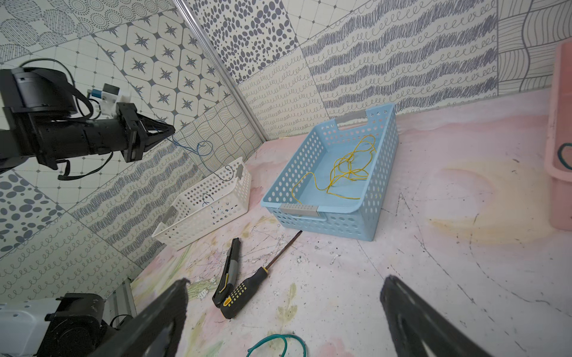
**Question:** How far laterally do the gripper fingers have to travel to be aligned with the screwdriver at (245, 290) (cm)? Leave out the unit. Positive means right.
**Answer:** -6.6

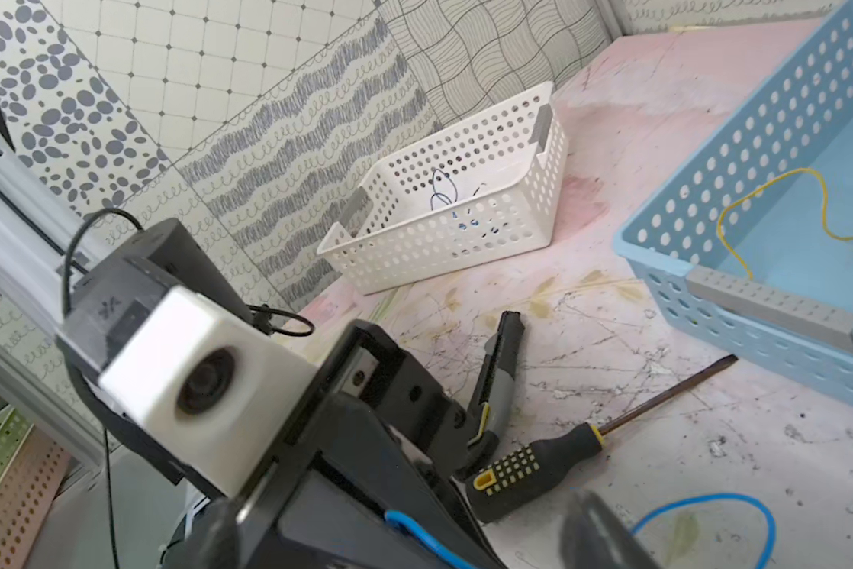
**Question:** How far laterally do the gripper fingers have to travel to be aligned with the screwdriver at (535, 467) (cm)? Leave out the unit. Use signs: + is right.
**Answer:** 8.4

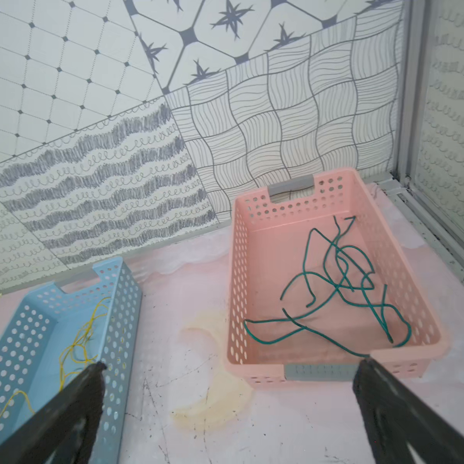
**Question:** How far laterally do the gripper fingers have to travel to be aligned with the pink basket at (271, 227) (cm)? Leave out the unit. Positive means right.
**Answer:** 8.1

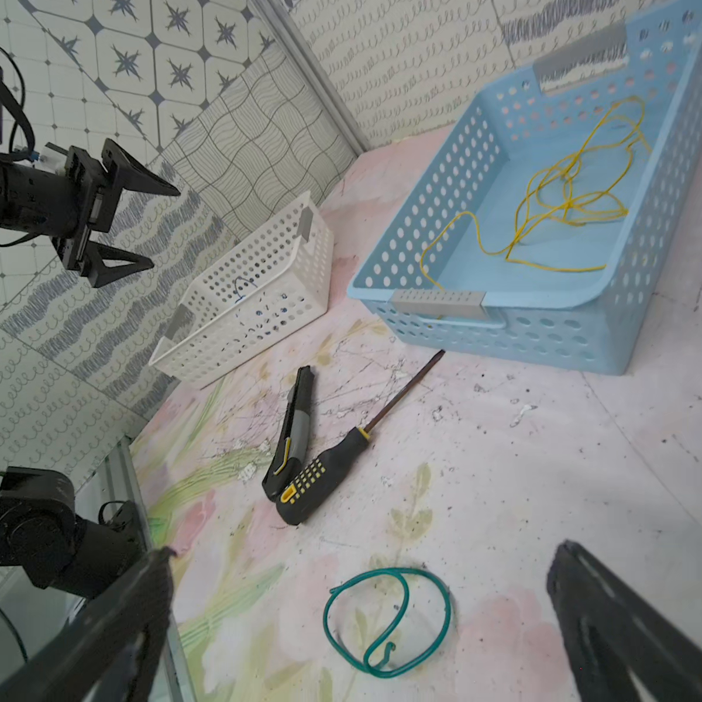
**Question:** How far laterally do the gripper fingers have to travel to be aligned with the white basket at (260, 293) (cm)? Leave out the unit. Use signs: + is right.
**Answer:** -12.7

